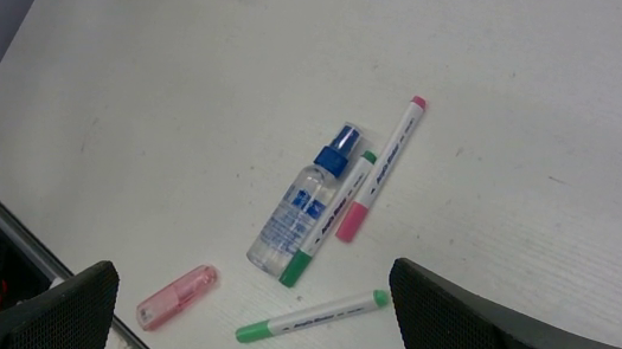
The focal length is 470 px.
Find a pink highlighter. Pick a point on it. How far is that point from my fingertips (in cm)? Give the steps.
Where the fingertips would meet: at (253, 258), depth ≈ 14.9 cm
Pink highlighter: at (177, 297), depth ≈ 40.4 cm
Forward = object depth - fingertip depth = 40.4 - 14.9 = 25.5 cm
Right of the fingertips ≈ -6.9 cm
Down from the fingertips ≈ 6.4 cm
Distance = √(forward² + right² + down²) = √(25.5² + (-6.9)² + 6.4²) = 27.2 cm
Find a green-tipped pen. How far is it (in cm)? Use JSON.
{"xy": [309, 316], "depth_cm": 34.4}
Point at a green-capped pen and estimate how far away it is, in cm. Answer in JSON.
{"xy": [329, 221], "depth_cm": 35.7}
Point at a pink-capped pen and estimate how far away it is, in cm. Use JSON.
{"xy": [380, 169], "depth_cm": 34.7}
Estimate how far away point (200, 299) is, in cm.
40.3
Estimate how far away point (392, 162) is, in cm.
34.8
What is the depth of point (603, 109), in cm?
29.4
